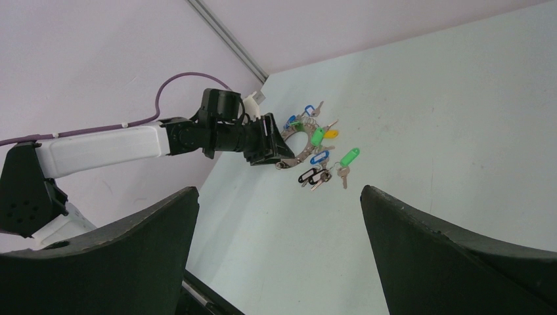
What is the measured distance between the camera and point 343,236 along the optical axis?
48.6 centimetres

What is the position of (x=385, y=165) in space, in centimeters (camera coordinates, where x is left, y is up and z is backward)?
(-19.2, -1.3, -51.5)

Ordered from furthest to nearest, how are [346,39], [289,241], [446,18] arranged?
[346,39] > [446,18] > [289,241]

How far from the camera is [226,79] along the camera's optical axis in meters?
1.014

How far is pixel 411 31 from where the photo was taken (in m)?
0.670

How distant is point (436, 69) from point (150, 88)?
2.487 feet

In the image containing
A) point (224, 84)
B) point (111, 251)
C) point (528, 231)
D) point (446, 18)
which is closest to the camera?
point (111, 251)

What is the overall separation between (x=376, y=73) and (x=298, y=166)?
29.3 cm

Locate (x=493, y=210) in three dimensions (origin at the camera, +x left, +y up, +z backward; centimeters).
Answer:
(-28.2, -6.9, -37.1)

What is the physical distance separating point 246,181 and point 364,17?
1.682 ft

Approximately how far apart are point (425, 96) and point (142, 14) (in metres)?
0.793

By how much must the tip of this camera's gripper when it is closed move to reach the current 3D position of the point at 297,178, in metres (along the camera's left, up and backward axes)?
(-0.038, -0.027, -0.493)

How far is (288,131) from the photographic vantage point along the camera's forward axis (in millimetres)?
765

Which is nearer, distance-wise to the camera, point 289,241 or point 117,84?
point 289,241

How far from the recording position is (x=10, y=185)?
1.255 ft

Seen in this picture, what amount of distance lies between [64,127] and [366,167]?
29.17 inches

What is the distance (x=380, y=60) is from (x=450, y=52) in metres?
0.162

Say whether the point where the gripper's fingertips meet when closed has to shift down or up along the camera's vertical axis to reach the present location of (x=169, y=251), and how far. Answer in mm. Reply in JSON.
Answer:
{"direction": "down", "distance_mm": 19}

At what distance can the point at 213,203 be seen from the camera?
2.631 ft

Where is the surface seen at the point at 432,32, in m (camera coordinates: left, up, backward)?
(-0.349, 0.291, -0.644)

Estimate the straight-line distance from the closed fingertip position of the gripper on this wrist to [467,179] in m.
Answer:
0.382

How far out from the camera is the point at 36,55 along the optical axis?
2.183 ft

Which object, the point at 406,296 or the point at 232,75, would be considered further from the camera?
the point at 232,75

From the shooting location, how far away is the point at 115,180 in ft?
2.612

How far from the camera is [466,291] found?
6.6 cm

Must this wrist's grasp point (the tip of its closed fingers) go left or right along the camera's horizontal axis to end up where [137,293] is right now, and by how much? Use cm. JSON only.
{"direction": "left", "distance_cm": 4.3}
